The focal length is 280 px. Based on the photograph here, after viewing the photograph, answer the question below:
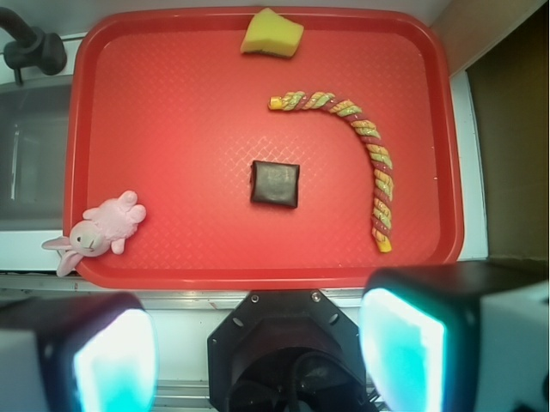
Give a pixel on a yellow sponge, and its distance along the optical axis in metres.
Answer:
(273, 33), 0.289 metres

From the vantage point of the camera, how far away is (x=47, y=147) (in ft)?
0.959

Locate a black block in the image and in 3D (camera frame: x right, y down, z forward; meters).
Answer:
(275, 184), at (0.014, -0.024, 0.270)

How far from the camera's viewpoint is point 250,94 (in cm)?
30.1

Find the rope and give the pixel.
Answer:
(369, 137)

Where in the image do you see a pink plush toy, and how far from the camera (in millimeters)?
(99, 230), 258 millimeters

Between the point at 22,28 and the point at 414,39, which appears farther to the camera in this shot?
the point at 414,39

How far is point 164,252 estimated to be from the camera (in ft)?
0.934

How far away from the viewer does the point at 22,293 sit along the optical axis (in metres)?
0.277

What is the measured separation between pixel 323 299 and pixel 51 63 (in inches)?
14.89

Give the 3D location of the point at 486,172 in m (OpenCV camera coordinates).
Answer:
(0.254, -0.043, 0.302)

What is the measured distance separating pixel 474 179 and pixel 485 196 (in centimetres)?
2.3

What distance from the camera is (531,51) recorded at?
0.742 ft

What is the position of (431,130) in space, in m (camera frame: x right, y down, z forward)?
(0.189, -0.089, 0.304)

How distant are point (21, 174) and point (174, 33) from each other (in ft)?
0.751

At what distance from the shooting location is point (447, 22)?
0.952ft

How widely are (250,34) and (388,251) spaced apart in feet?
0.868

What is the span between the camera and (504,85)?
0.885ft

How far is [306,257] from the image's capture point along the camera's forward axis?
0.288 m
